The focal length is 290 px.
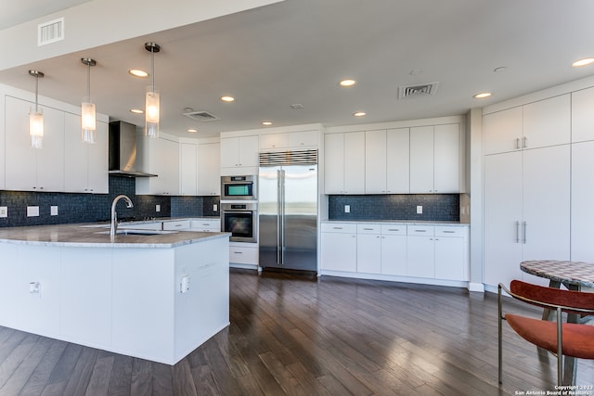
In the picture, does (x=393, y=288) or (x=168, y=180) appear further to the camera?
(x=168, y=180)

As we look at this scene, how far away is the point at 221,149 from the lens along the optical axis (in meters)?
5.29

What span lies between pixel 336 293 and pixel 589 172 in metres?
3.03

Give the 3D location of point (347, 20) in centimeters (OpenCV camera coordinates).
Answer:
(35, -124, 201)

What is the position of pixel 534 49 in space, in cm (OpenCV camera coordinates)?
(199, -125, 241)

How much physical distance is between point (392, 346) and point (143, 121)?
459 centimetres

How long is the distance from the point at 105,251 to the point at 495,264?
4.42 metres

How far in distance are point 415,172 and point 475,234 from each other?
4.04ft

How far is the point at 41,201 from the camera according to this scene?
145 inches

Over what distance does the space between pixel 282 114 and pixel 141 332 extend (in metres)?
3.17

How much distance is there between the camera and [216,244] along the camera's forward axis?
263 cm

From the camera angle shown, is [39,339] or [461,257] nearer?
[39,339]

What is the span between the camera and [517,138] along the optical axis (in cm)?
354

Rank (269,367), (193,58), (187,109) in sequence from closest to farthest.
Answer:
1. (269,367)
2. (193,58)
3. (187,109)

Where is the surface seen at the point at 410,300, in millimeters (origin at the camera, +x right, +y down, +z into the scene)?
(1387, 1257, 3512)

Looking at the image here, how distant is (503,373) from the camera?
2002 mm

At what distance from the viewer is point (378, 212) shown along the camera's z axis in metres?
5.00

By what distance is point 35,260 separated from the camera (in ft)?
8.50

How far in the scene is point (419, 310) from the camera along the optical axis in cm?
321

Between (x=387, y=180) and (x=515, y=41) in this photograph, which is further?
(x=387, y=180)

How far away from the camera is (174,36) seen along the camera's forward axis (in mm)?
2127

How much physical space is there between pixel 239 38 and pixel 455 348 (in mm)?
2996

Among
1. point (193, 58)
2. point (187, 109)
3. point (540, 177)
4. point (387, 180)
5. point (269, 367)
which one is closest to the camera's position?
point (269, 367)
